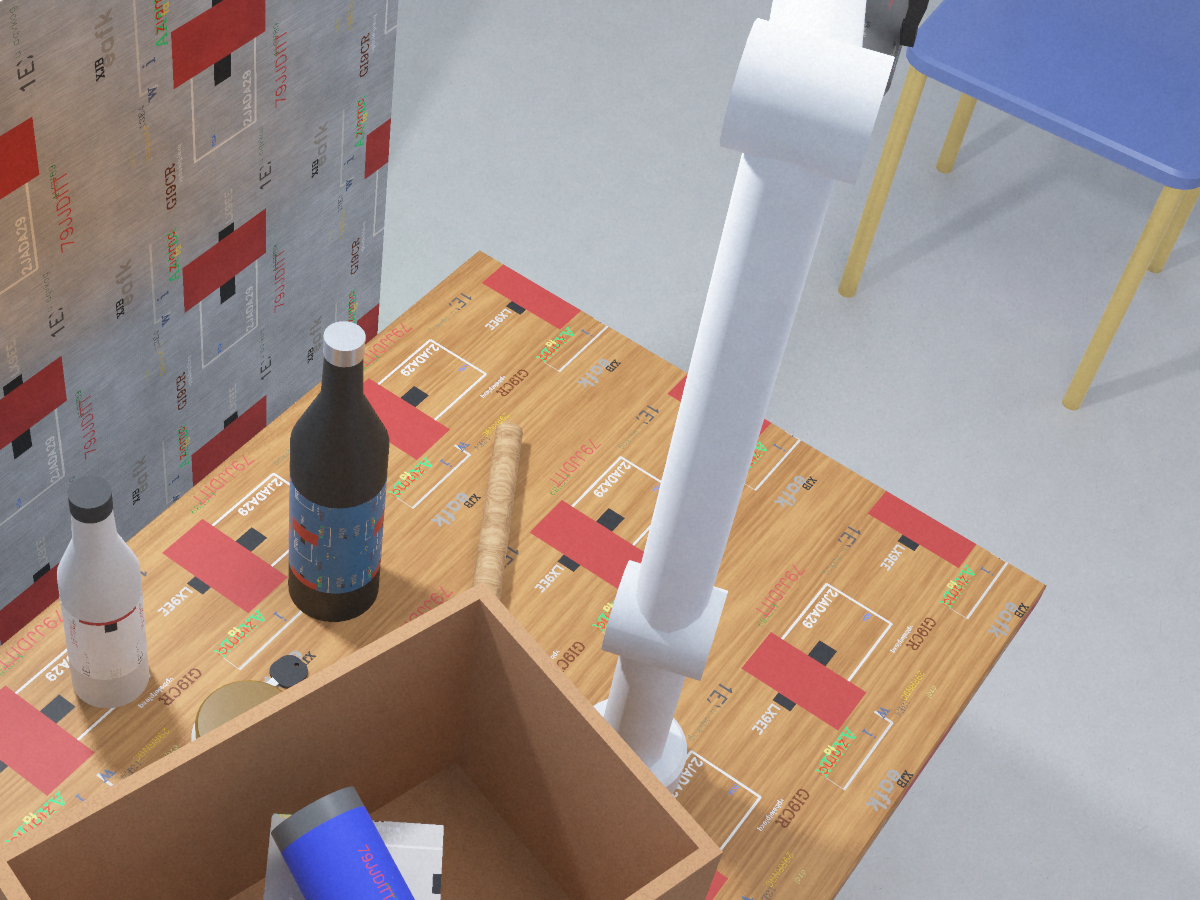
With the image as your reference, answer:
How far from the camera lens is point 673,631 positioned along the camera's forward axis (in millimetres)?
1291

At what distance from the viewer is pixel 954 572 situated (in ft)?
5.423

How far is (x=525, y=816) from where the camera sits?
138.7 cm

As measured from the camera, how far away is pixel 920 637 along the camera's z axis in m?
1.599

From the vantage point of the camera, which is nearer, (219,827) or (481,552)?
(219,827)

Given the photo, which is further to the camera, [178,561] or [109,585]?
[178,561]

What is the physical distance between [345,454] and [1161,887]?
1.314 meters

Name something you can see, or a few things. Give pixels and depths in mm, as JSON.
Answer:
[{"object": "bottle", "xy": [337, 488], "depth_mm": 1397}]

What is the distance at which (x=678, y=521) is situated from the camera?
120.2cm

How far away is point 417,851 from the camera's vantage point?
1.260 meters

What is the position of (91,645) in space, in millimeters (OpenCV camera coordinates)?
(-382, 147, 1380)

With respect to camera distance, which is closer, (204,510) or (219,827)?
(219,827)

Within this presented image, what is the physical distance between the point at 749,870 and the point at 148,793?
49.1 cm

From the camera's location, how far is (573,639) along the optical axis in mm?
1548

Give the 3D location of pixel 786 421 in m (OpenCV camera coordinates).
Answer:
(0.268, -0.041, 2.641)

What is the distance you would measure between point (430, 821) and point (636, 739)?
6.78 inches

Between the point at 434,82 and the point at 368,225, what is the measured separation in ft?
3.936

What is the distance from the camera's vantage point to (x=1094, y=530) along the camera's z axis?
8.472 feet
